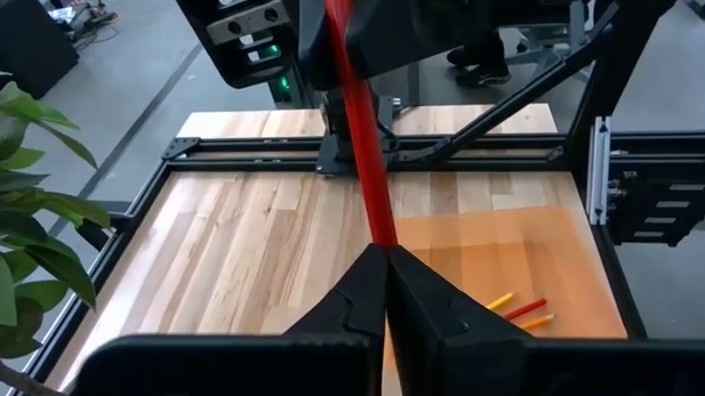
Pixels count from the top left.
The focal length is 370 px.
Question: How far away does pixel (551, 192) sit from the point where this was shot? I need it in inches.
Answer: about 22.5 inches

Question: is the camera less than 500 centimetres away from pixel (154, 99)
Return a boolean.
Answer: true

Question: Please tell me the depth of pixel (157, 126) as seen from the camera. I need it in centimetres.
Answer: about 237.1 centimetres

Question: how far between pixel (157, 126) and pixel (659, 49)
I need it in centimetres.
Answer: about 317.3 centimetres

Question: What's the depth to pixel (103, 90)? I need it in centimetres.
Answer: about 275.6 centimetres

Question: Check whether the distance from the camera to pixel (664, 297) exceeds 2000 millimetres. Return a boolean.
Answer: false

